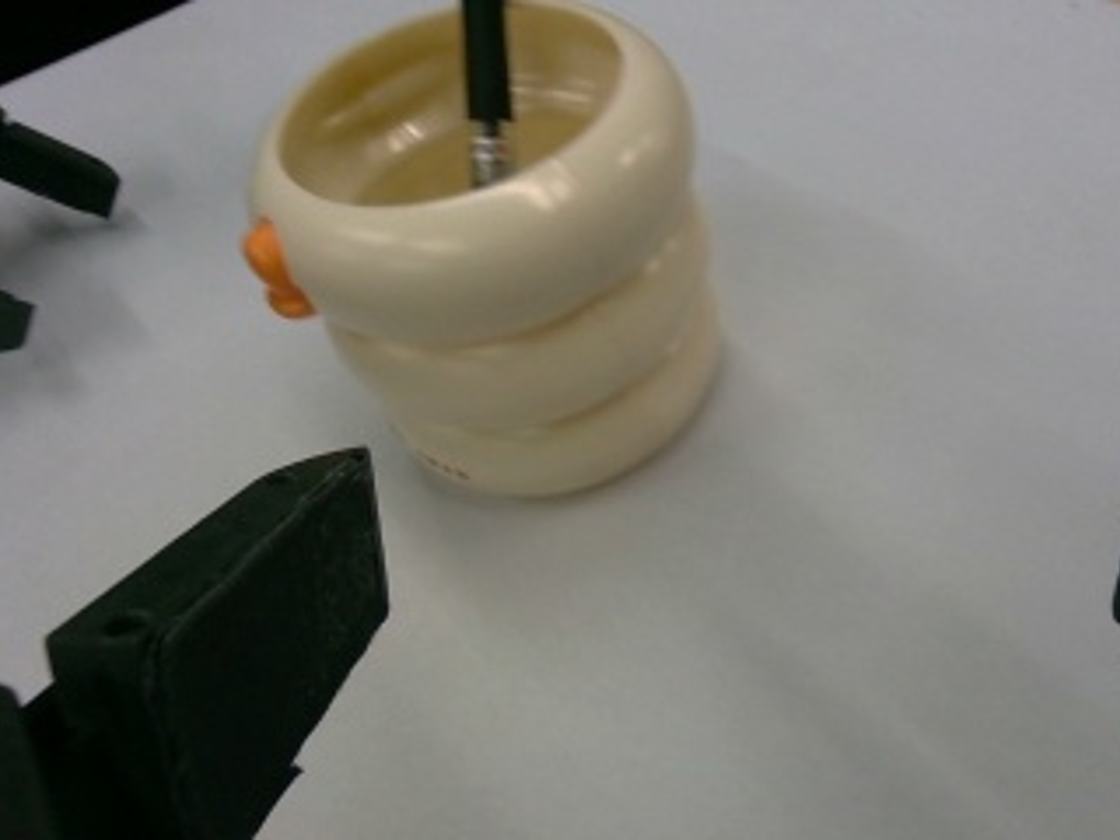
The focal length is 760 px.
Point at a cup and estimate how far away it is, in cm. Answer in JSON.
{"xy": [512, 295], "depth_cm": 14.9}
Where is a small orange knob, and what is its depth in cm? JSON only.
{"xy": [288, 302], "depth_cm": 16.2}
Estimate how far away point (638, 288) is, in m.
0.170
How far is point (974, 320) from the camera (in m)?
0.238
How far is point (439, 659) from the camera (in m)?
0.194
